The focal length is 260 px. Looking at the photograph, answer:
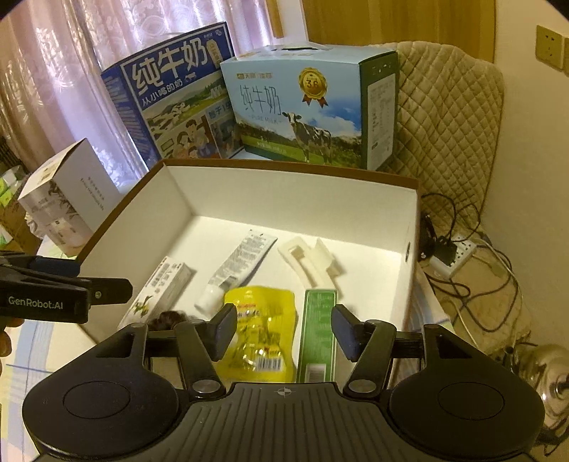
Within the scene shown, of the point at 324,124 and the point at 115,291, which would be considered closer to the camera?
the point at 115,291

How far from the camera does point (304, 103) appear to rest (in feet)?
1.109

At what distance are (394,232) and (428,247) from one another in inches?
17.04

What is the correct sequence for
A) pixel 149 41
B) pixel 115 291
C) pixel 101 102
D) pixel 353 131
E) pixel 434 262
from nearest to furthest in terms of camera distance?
pixel 115 291, pixel 353 131, pixel 434 262, pixel 149 41, pixel 101 102

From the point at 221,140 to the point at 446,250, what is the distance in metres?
0.589

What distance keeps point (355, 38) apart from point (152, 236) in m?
0.515

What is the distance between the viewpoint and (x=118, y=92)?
30.5 cm

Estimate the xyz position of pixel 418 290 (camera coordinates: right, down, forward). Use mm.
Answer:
(155, 51, 279)

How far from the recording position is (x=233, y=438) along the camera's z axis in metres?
0.041

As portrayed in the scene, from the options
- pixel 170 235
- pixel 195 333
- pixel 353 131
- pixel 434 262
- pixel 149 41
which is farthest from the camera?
pixel 149 41

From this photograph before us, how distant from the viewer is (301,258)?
306 millimetres

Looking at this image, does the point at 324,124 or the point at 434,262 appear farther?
the point at 434,262

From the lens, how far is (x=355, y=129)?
0.316 meters

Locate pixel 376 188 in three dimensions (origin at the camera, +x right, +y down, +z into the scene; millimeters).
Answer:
(91, -57, 249)

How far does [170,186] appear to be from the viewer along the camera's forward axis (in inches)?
14.56

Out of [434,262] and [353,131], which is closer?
[353,131]

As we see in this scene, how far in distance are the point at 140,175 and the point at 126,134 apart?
0.290 m

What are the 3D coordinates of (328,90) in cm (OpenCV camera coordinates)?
(5.7, -20.0, 29.6)

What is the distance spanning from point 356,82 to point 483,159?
524mm

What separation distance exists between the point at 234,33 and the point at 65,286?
1.254m

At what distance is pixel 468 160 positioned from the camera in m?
0.542

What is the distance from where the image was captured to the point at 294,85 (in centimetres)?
32.6

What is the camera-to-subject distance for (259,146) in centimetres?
48.4
